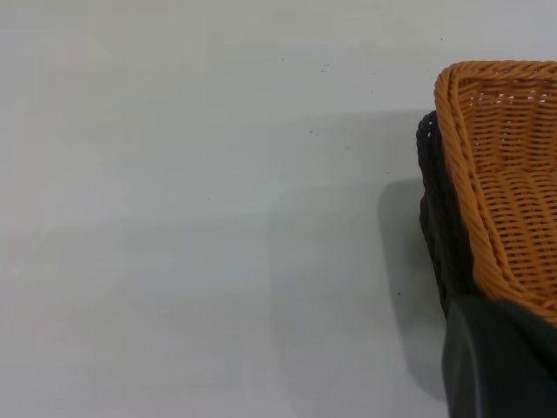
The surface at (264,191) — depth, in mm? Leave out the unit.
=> 486
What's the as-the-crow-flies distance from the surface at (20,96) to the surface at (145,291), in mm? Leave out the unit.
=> 250
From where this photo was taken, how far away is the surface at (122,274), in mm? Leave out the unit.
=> 431
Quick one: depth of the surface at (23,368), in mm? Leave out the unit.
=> 387
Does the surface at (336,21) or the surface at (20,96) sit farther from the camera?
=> surface at (336,21)
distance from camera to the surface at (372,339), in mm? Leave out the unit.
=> 415
